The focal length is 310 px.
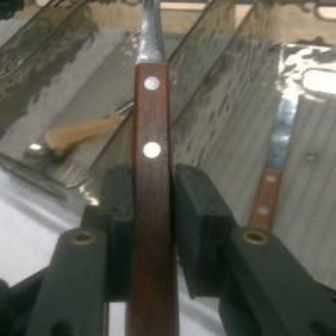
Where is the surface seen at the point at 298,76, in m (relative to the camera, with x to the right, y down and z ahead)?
(0.122, -0.087, 0.306)

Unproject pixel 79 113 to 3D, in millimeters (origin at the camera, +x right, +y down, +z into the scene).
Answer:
(-102, -62, 338)

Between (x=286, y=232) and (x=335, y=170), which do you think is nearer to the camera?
(x=286, y=232)

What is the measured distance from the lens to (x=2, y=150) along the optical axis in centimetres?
29.1

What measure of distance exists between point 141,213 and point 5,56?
32.1 cm

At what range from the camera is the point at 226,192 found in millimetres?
252

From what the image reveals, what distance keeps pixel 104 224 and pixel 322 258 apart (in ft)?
0.62

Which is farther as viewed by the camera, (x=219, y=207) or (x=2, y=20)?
(x=2, y=20)

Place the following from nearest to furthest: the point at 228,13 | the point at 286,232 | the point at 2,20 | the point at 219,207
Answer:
the point at 219,207 < the point at 286,232 < the point at 228,13 < the point at 2,20

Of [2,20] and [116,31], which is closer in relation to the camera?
[116,31]

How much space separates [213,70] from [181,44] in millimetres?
43

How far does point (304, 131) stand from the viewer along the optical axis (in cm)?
27.1

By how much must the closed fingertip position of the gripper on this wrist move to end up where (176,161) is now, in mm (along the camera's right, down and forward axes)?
(13, -11, 109)

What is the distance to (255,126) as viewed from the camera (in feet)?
0.93

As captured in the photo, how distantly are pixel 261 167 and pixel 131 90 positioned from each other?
0.17 meters

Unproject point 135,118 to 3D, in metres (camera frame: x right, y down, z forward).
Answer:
(-0.010, -0.015, 0.093)

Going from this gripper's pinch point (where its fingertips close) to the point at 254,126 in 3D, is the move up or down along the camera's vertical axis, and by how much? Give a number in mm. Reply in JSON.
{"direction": "up", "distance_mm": 43}

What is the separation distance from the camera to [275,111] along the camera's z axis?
28.8 centimetres

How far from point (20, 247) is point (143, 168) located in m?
0.22

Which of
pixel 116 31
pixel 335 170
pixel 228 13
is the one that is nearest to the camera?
pixel 335 170

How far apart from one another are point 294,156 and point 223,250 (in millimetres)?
207

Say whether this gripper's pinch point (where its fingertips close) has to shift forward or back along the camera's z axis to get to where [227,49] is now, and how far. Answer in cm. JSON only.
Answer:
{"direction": "forward", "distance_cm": 12.3}

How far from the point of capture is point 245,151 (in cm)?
27.0

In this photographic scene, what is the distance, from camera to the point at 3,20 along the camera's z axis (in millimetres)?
446

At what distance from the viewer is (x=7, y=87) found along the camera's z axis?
278 mm

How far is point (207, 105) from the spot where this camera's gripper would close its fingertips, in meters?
0.14

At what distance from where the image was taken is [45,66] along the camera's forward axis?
310 millimetres
